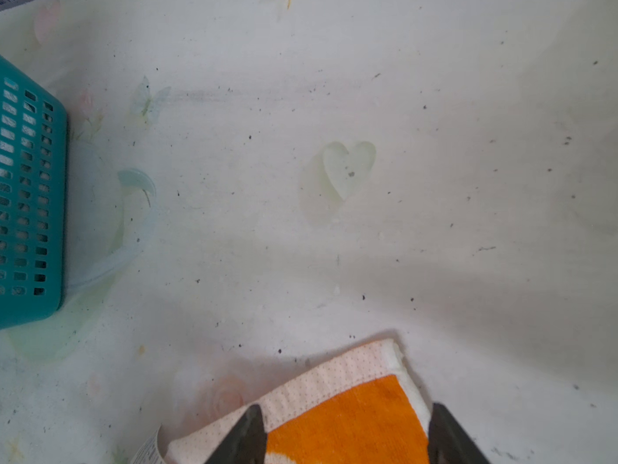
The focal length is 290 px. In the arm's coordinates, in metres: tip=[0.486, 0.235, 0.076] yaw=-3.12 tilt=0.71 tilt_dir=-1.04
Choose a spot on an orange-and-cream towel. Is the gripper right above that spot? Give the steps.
Orange-and-cream towel: pixel (346, 420)
Going straight down, the gripper lands at: (387, 374)
Gap right in the picture ≈ -0.024 m
Gap up in the picture ≈ -0.023 m
Picture right, in the arm's axes = (cos(yaw), sin(yaw)) = (cos(-3.12), sin(-3.12)) = (-1.000, -0.022)
Picture up, in the arm's axes = (-sin(yaw), cos(yaw)) = (0.022, -1.000)
Move = gap right * picture right + gap up * picture up = -0.024 * (-1.000, -0.022) + (-0.023) * (0.022, -1.000) = (0.023, 0.024) m
Target = tip + move = (0.486, 0.235) + (0.023, 0.024) = (0.509, 0.259) m
Length of the move = sqrt(0.023^2 + 0.024^2) = 0.033 m
Lined up (within 0.02 m)? 0.033 >= 0.02, so no
